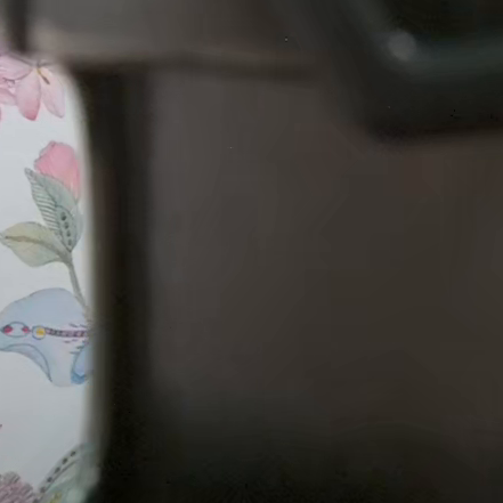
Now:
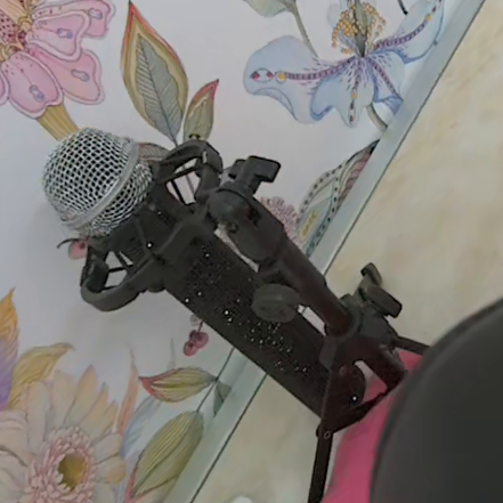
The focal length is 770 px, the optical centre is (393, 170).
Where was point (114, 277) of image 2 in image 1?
out of view
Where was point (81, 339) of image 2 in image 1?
out of view
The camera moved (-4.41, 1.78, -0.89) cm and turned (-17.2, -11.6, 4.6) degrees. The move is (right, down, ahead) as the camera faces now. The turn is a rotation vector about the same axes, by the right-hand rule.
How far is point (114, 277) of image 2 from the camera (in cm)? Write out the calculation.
In image 1: out of view, so can't triangulate
Depth by eye ≈ 39.0 cm
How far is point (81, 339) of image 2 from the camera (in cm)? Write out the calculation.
In image 1: out of view, so can't triangulate
Depth by eye ≈ 49.0 cm
